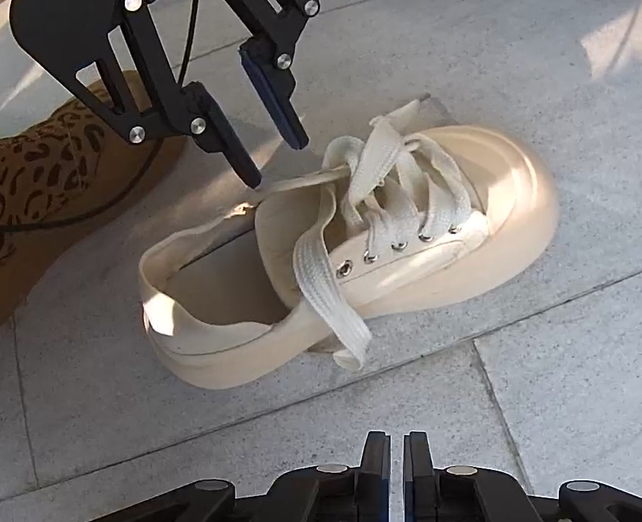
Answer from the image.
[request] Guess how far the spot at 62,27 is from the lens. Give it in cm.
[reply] Approximately 18.4 centimeters
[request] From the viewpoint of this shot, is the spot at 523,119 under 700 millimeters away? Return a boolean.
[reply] True
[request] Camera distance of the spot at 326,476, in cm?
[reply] Approximately 10.2 centimeters
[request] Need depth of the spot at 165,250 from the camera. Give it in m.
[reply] Approximately 0.284 meters
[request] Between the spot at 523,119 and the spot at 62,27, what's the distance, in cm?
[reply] Approximately 30.9 centimeters
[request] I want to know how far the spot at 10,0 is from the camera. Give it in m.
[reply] Approximately 0.578 meters
